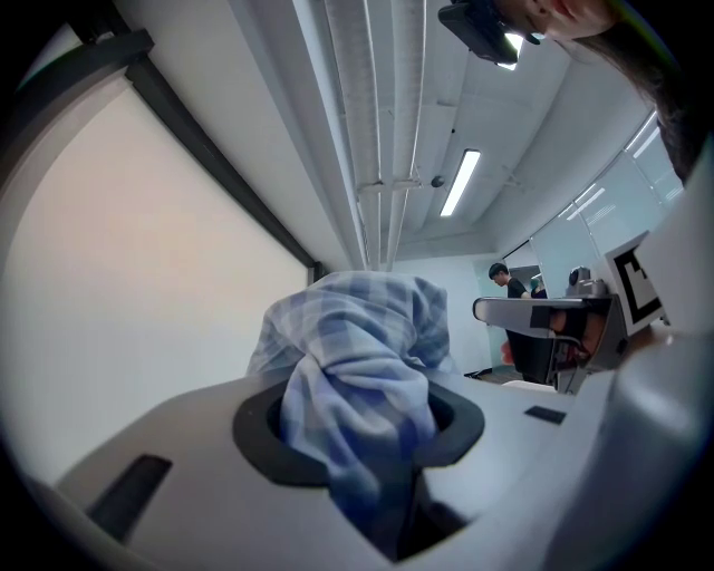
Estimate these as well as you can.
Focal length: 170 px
(1) Relative to the camera, is the spot at pixel (413, 183) farther off than the spot at pixel (503, 251)? Answer in JSON.
Solution: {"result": false}
(2) So how far away from us is the spot at pixel (374, 218) in this picture in centimetres? Answer in JSON.
Solution: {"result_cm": 127.2}
(3) Compute the depth of the spot at pixel (249, 161) in camera coordinates. I need it in centimetres. Answer in JSON.
Solution: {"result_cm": 51.0}
(4) Measure the straight-line distance from the spot at pixel (374, 218) to the spot at pixel (293, 149). I need it in centimetres. Answer in JSON.
Solution: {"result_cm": 85.1}
(5) Need the camera-distance difference: the spot at pixel (486, 218) minus the spot at pixel (321, 234). I need it in centimetres. Answer in JSON.
Solution: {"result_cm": 205.6}
(6) So how far is the spot at pixel (503, 251) from the spot at pixel (486, 218) in centimetres? Answer in JSON.
Solution: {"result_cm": 87.0}
(7) Range to the spot at pixel (293, 149) in centimetres? Answer in JSON.
Solution: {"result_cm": 50.5}
(8) What distance separates the spot at pixel (321, 234) from the spot at pixel (249, 161) in centimetres? Answer in JSON.
Solution: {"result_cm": 63.6}
